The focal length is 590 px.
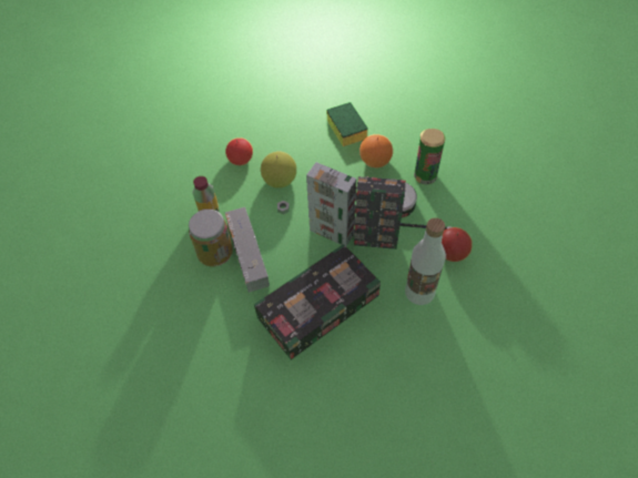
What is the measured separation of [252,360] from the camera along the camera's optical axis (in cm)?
110.6

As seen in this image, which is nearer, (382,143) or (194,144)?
(382,143)

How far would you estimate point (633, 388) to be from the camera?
1.060 m

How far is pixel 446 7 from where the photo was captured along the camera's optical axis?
5.604ft

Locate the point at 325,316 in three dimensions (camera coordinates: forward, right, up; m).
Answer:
(1.091, 0.012, -0.144)

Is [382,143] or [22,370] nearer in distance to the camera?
[22,370]

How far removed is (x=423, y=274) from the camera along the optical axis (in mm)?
1070

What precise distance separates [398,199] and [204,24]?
93.9cm

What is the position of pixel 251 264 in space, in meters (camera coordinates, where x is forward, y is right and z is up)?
(1.179, -0.136, -0.051)

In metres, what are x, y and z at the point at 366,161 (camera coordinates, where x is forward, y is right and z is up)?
(1.333, 0.109, 0.177)

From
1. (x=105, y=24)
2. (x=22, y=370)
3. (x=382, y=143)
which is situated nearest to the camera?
(x=22, y=370)

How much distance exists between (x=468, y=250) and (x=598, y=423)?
0.382 m

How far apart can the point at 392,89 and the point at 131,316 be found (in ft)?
2.814

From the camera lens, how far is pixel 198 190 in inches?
47.84

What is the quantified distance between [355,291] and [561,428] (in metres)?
0.430

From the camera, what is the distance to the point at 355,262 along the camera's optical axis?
115.6 cm

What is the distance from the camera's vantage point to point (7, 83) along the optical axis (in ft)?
5.138

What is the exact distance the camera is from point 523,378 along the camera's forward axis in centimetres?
107.5

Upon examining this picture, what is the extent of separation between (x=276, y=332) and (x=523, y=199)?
2.082ft

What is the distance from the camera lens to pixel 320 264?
115.5cm

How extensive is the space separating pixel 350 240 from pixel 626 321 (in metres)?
0.560

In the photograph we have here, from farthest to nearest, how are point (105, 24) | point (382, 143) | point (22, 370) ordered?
point (105, 24) > point (382, 143) > point (22, 370)

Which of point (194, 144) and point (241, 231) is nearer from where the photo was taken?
point (241, 231)
